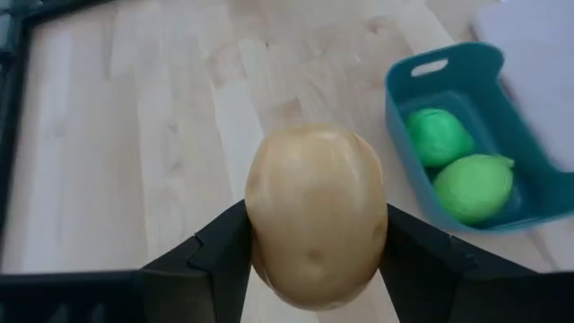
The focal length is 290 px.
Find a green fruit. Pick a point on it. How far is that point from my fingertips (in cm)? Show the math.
Where the fingertips would meet: at (316, 215), depth ≈ 11.0 cm
Green fruit: at (473, 183), depth ≈ 21.8 cm
Ahead = object depth - fingertip depth = 21.8 - 11.0 = 10.8 cm
Right of the fingertips ≈ 12.9 cm
Down from the fingertips ≈ -0.5 cm
Straight-line distance = √(ahead² + right² + down²) = √(10.8² + 12.9² + (-0.5)²) = 16.8 cm
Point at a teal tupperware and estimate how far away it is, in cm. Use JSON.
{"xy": [459, 89], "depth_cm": 28.0}
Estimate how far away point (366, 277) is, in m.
0.085
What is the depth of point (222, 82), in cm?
35.0
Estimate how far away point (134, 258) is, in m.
0.280
